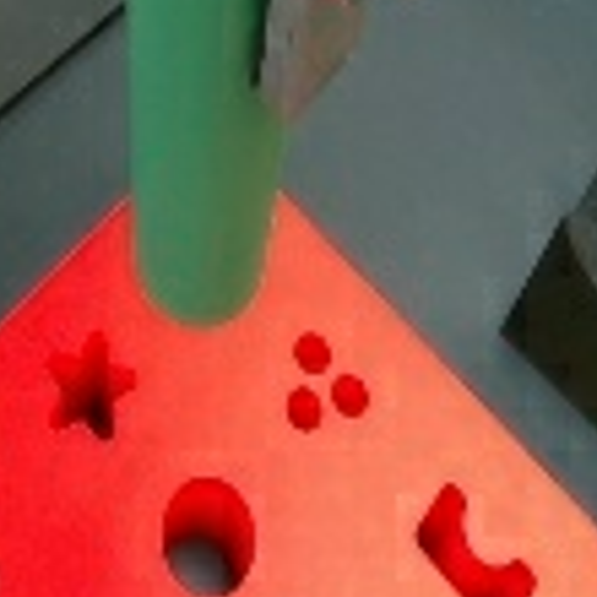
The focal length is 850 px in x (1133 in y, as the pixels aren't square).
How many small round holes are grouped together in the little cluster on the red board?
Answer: Three
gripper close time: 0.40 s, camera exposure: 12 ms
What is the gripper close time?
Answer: 0.40 s
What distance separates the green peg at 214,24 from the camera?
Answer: 13.0cm
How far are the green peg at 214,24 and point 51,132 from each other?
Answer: 33.9cm
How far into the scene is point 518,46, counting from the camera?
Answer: 53.3cm
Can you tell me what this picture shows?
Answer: A green rod with a rounded end is held above a red board that has several differently shaped cutouts, with a grey surface behind it.
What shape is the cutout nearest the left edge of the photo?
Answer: It is shaped like a five-pointed star.
